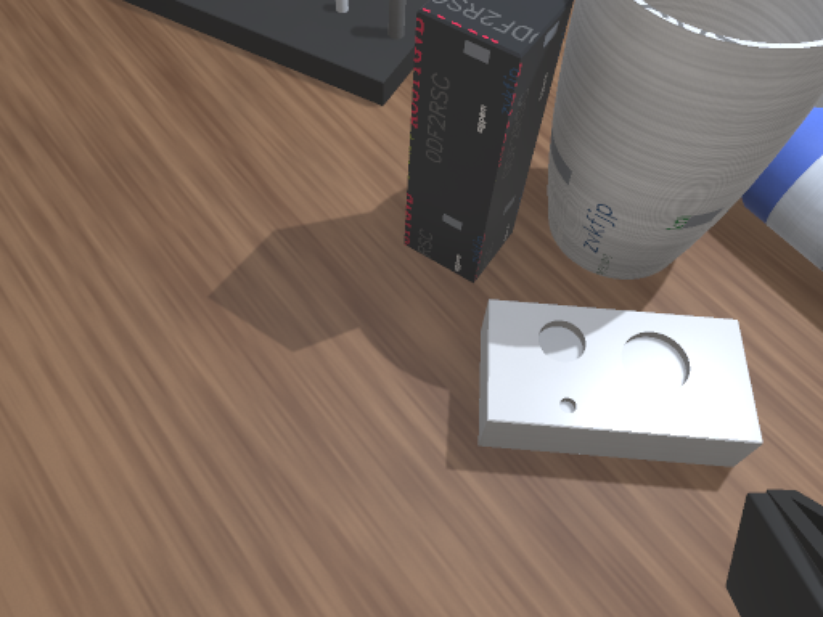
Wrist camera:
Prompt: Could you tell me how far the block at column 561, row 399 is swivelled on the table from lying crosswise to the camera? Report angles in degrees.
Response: 4

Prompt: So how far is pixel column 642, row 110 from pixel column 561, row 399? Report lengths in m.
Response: 0.102

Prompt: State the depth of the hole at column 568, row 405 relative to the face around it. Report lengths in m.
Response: 0.003

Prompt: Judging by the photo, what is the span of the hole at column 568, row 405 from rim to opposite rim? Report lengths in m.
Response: 0.006

